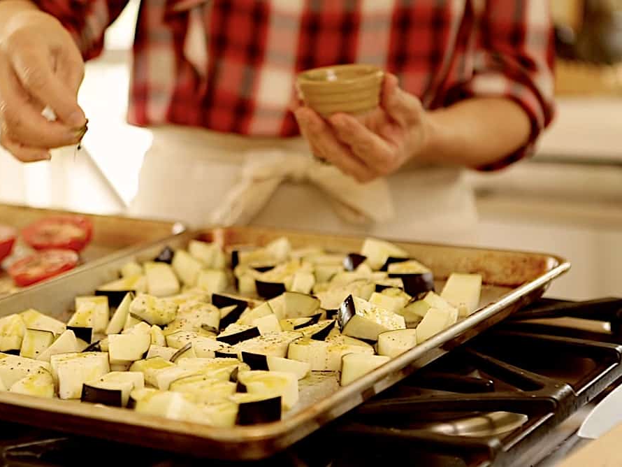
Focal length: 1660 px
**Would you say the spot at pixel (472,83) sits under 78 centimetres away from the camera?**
nope

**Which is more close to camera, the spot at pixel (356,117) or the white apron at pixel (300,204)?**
the spot at pixel (356,117)

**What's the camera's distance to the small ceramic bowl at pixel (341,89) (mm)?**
1365 millimetres

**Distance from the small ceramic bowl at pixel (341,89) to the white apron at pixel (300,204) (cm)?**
29.0 centimetres

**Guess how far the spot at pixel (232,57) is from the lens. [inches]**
64.6 inches

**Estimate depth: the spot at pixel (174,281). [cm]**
138.0 centimetres

